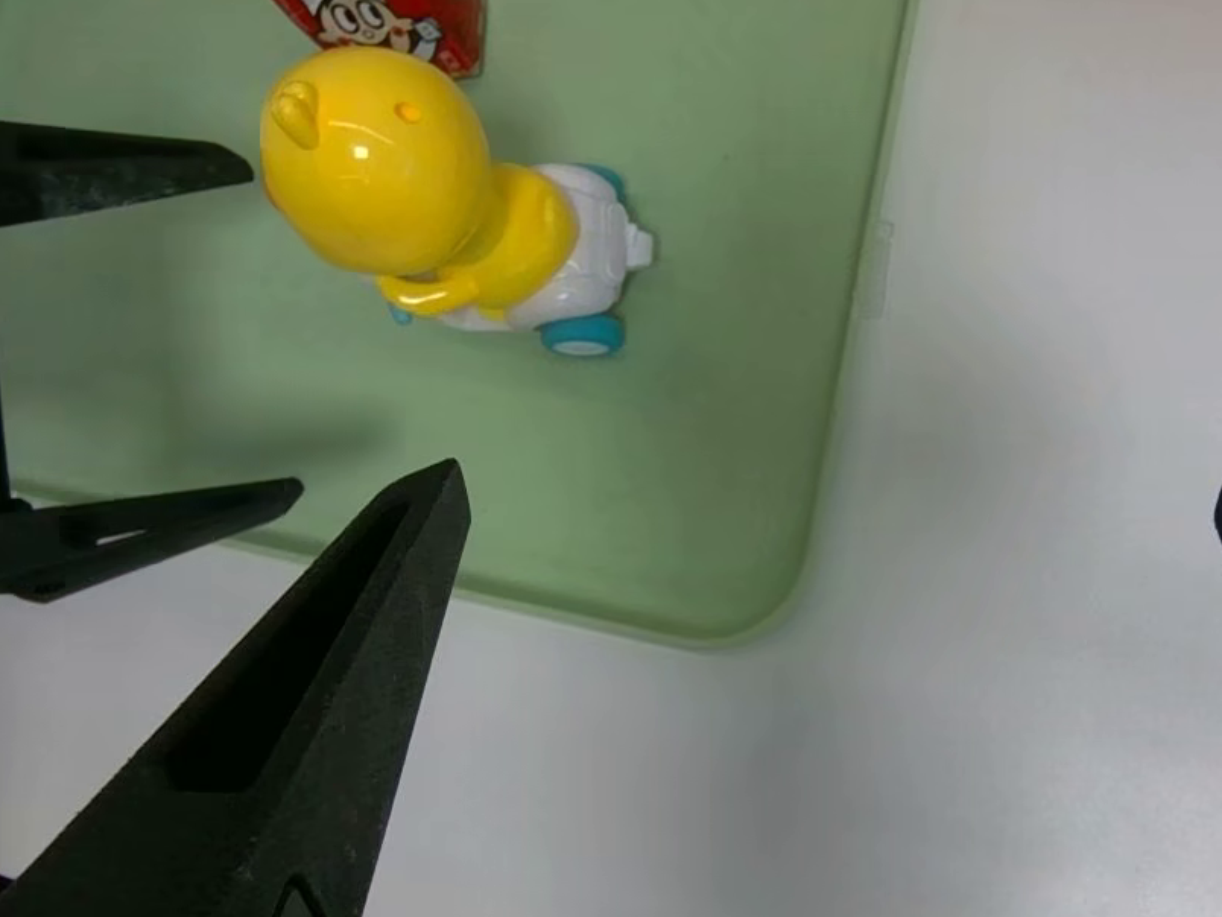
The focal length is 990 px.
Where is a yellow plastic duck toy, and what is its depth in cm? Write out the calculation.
Position in the image: (499, 244)
Opposite edges: (266, 105), (610, 309)
Span in the image = √((610 − 266)² + (309 − 105)²) = 400 px
Real span ≈ 11.0 cm
Depth = focal length × real span / span in the image = 990 × 11.0 / 400 = 27.2 cm
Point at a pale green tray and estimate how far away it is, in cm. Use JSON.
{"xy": [208, 358], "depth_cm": 36.5}
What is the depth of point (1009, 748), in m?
0.288
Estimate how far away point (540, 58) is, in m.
0.340
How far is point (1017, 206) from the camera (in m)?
0.300
